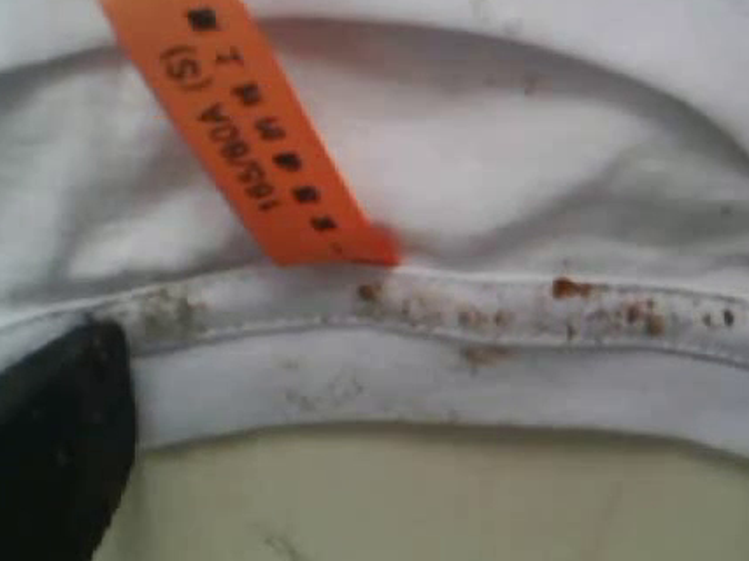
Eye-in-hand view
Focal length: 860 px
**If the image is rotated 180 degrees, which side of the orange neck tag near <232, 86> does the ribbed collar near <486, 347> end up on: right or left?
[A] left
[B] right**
[A]

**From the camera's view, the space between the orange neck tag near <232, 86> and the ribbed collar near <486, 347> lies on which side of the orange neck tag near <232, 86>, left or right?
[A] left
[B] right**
[B]

